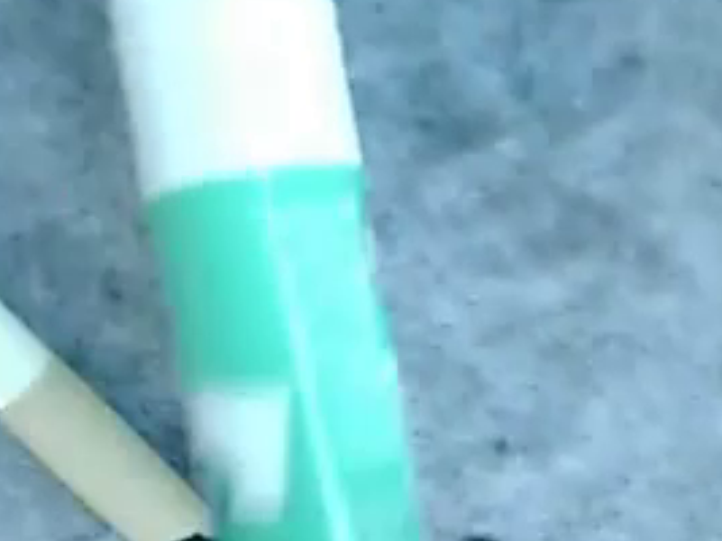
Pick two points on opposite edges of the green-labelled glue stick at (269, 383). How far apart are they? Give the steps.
Actual size ≈ 2.0 cm
Endpoints: (188, 399), (393, 361)
Size in pixels = √((393 − 188)² + (399 − 361)²) = 208 px
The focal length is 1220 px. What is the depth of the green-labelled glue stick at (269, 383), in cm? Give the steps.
Depth = focal length × actual size / size in pixels = 1220 × 2.0 / 208 = 11.7 cm
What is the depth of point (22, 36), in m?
0.130
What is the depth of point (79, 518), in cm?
17.4
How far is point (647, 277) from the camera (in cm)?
14.0
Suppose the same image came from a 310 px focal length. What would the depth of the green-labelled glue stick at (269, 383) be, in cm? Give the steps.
Depth = focal length × actual size / size in pixels = 310 × 2.0 / 208 = 3.0 cm
